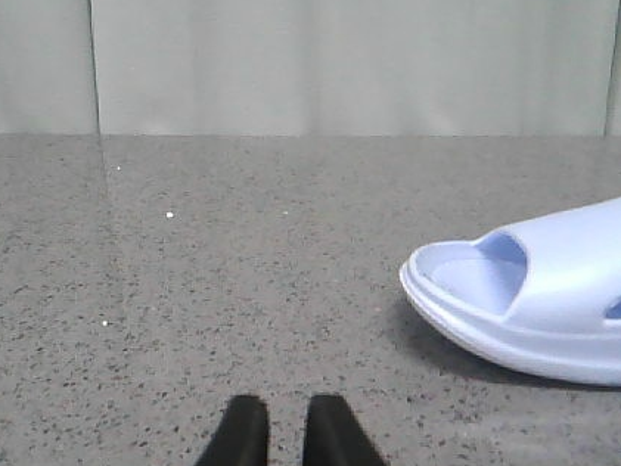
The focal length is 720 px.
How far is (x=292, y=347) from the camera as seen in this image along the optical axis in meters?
0.31

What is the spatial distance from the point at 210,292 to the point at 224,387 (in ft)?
0.26

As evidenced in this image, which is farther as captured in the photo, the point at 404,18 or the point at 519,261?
the point at 404,18

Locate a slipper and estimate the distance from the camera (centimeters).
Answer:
(598, 307), 28.0 centimeters

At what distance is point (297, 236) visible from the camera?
1.388ft

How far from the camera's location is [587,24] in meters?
0.61

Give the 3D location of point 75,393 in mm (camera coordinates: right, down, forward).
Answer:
(-90, 61, 276)

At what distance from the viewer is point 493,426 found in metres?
0.27

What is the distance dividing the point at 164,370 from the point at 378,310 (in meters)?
0.11

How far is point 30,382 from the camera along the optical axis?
28.1cm

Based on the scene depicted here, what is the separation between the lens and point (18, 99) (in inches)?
23.95

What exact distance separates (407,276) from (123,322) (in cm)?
12.9

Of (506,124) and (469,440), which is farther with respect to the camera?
(506,124)

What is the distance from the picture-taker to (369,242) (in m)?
0.42

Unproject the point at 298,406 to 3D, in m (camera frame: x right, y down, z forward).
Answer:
(-0.004, 0.065, 0.272)

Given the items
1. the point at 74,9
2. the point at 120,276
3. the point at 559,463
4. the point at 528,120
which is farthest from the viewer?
the point at 528,120

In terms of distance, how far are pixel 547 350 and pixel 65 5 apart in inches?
18.61

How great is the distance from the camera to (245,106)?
618 mm
